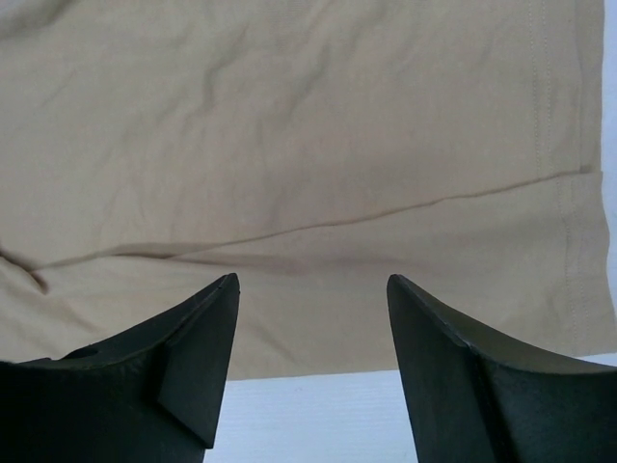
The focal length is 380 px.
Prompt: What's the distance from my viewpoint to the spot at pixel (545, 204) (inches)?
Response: 8.7 in

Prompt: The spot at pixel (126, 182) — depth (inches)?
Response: 9.8 in

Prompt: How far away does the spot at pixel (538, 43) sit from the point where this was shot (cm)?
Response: 20.2 cm

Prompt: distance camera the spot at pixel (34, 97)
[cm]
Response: 24.3 cm

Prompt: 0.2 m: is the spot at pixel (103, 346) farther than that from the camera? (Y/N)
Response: N

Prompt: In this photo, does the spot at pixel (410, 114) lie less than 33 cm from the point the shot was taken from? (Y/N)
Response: Y

